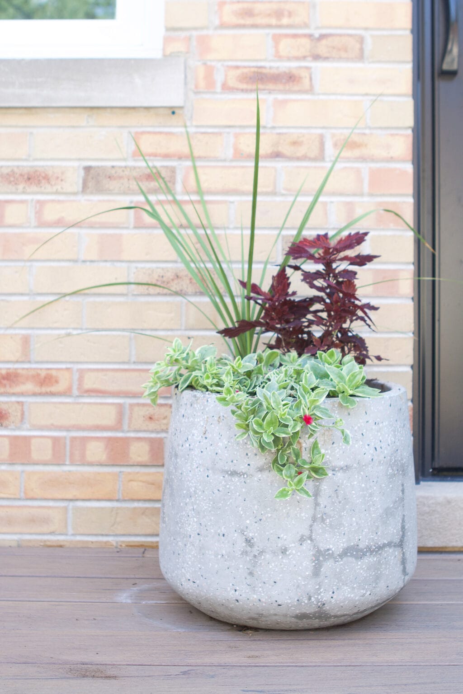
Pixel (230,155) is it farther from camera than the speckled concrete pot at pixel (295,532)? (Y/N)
Y.
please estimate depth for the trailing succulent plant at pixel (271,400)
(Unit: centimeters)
124.3
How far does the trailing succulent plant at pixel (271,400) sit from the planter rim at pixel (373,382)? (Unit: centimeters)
32.9
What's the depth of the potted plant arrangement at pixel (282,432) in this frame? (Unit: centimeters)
123.2
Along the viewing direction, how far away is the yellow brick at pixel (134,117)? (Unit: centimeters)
173.0
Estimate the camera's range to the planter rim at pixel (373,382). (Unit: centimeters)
150.2
